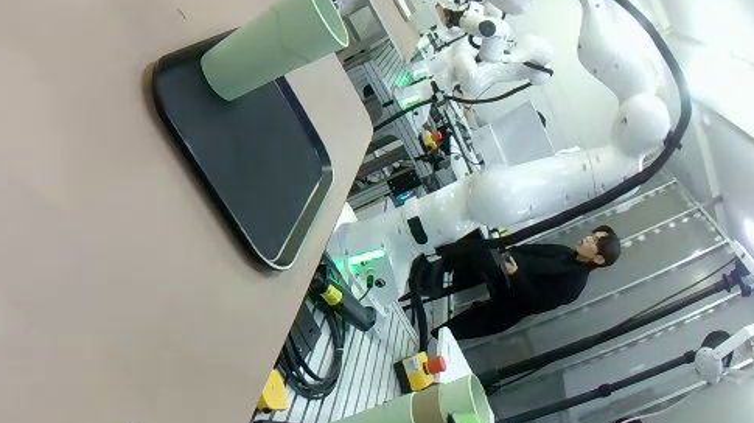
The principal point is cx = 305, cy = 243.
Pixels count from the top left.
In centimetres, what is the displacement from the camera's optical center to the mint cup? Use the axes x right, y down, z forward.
[-0.3, -21.9, 55.5]
